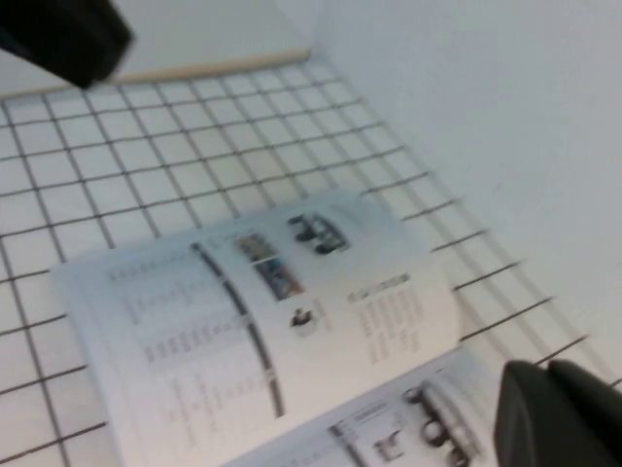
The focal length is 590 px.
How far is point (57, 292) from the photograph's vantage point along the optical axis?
46.4 cm

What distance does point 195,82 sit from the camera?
696mm

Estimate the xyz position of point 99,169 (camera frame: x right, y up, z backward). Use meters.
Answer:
(-0.199, 0.073, -0.565)

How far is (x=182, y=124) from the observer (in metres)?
0.638

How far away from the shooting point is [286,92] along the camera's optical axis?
716mm

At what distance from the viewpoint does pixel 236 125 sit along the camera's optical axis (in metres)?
0.654

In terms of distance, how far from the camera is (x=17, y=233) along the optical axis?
19.46 inches

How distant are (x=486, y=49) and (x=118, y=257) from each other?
1.287 ft

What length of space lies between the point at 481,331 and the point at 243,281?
223 millimetres

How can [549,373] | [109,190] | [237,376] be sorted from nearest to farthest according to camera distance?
[549,373]
[237,376]
[109,190]

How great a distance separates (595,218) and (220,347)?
346mm

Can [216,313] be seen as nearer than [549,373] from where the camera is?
No

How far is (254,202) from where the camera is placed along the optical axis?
57.9cm

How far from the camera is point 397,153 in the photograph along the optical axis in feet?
2.233

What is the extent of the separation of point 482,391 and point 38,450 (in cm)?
33.1

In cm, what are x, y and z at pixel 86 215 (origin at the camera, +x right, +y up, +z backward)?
(-19.6, 2.7, -52.3)

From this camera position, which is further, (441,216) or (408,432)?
(441,216)

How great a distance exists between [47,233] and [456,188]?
412mm

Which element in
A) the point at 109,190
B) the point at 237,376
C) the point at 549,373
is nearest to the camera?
the point at 549,373

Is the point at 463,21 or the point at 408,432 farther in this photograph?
the point at 463,21

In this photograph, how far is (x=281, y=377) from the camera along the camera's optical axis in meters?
0.431

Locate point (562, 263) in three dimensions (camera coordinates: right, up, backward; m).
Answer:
(0.239, -0.016, -0.561)
